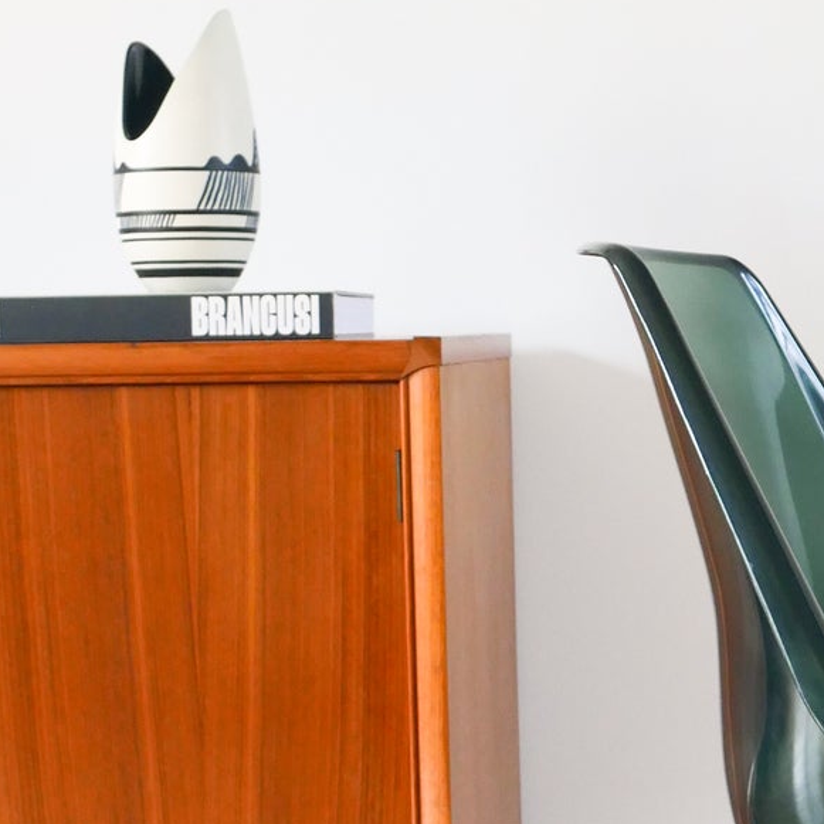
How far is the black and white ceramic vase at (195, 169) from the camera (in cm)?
195.0
